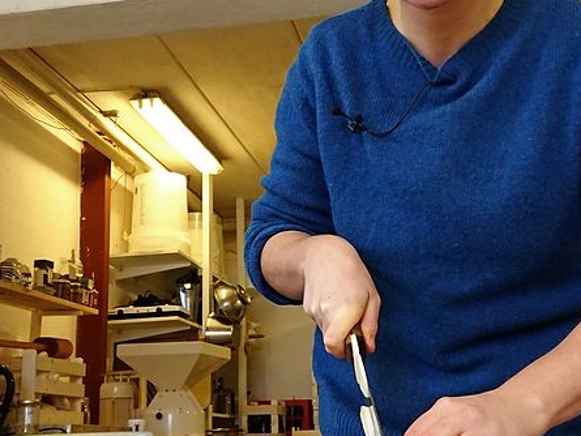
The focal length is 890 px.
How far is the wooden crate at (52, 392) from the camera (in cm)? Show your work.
Opposite edges: (30, 350), (30, 432)
Real size ≈ 31.8 cm
Apparent size = 432 - 350 = 82 px
Distance = focal length · real size / apparent size = 890 · 31.8 / 82 = 345.1 cm
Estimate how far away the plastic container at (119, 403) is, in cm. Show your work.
Opposite edges: (116, 378), (116, 429)
Real size ≈ 24.1 cm
Apparent size = 429 - 378 = 51 px
Distance = focal length · real size / apparent size = 890 · 24.1 / 51 = 420.6 cm
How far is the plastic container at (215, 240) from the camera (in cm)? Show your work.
Opposite edges: (213, 215), (218, 277)
Real size ≈ 39.5 cm
Apparent size = √((218 - 213)² + (277 - 215)²) = 62 px
Distance = focal length · real size / apparent size = 890 · 39.5 / 62 = 567.0 cm
